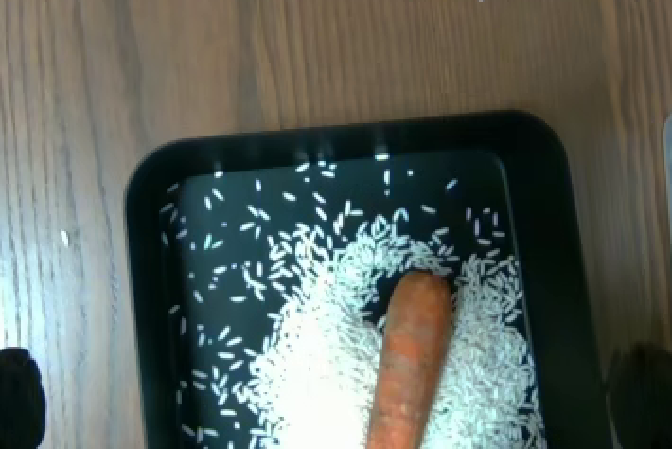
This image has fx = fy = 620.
how far do the fingers have to go forward to get to the black tray @ [500, 150]
(in meters) Number only. 0.201
The black tray @ [500, 150], relative to the gripper: left side or right side? right
How far is the carrot @ [421, 302] from where the picture was taken (meters)? Number only. 0.265
What's the horizontal offset of the carrot @ [421, 302] from the tool tip in this view (meters)? 0.043 to the right
